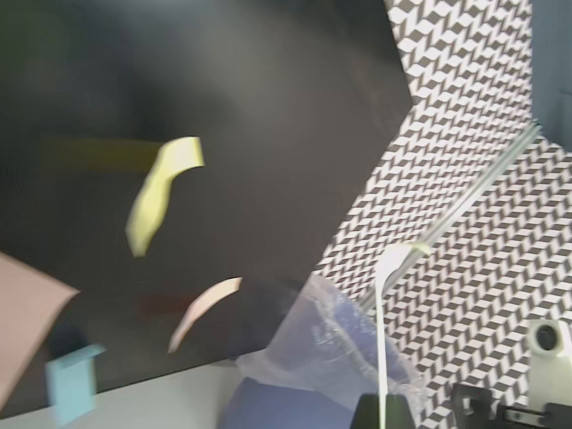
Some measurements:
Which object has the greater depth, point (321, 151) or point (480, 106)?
Point (480, 106).

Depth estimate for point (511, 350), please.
About 69.2 centimeters.

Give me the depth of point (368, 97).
About 32.8 centimeters.

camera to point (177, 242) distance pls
About 25.0 centimeters.

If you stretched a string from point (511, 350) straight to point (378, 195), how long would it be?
About 48.2 centimeters.

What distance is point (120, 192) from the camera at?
About 20.0 centimeters.

